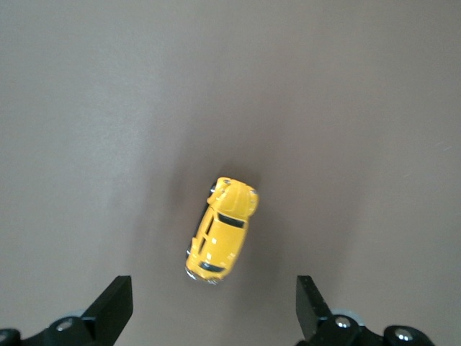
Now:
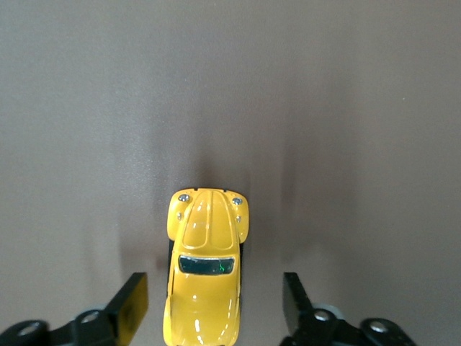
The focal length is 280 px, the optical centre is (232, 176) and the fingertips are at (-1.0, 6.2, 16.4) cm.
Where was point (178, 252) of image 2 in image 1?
[217, 210]
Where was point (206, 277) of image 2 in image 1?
[230, 226]
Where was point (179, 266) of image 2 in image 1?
[217, 217]
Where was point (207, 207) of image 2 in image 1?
[237, 191]
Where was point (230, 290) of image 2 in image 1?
[240, 237]
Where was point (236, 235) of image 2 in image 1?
[248, 210]
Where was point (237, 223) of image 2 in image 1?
[250, 204]
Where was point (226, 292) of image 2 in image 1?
[238, 237]
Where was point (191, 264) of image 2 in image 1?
[223, 218]
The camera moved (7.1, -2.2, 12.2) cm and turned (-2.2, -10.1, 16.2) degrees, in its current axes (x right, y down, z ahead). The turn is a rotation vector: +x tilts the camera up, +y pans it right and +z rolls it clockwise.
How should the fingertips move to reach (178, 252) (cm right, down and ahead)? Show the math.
Match in image 1: (217, 210)
Lens distortion: small
Without the rotation = (217, 210) rotated by (2.2, 10.1, -16.2) degrees = (275, 195)
Disparity in x = 275 - 178 = 97 px
Pixels from centre = 275 - 232 = 43 px
Depth = (focal length · move right - pixels from centre · move ahead) / disparity = (280 · 7.1 - 43 · 12.2) / 97 = (1988 - 524.6) / 97 = 1463.4 / 97 = 15.1 cm
Right of the camera = (x - centre x) · depth / focal length = (178 - 232) · 15.1 / 280 = -2.9 cm
Down from the camera = (y - centre y) · depth / focal length = (252 - 176) · 15.1 / 280 = 4.1 cm
From the fingertips = (right, down, depth) - fingertips = (-2.9, 4.1, 15.1) - (-1.0, 6.2, 16.4) = (-1.9, -2.1, -1.3) cm
Between the fingers? no
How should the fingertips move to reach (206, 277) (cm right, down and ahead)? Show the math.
Match in image 1: (230, 226)
Lens distortion: small
Without the rotation = (230, 226) rotated by (2.2, 10.1, -16.2) degrees = (292, 207)
Disparity in x = 292 - 206 = 86 px
Pixels from centre = 292 - 232 = 60 px
Depth = (focal length · move right - pixels from centre · move ahead) / disparity = (280 · 7.1 - 60 · 12.2) / 86 = (1988 - 732) / 86 = 1256 / 86 = 14.6 cm
Right of the camera = (x - centre x) · depth / focal length = (206 - 232) · 14.6 / 280 = -1.4 cm
Down from the camera = (y - centre y) · depth / focal length = (277 - 176) · 14.6 / 280 = 5.3 cm
From the fingertips = (right, down, depth) - fingertips = (-1.4, 5.3, 14.6) - (-1.0, 6.2, 16.4) = (-0.4, -0.9, -1.8) cm
Between the fingers? maybe
